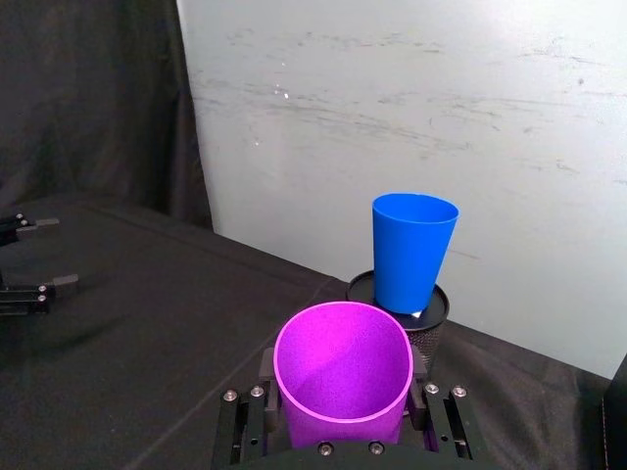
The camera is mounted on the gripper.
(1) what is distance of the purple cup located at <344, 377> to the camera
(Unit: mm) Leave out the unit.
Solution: 172
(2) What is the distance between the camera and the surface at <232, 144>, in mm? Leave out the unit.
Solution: 939
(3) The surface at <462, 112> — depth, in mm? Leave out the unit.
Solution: 612
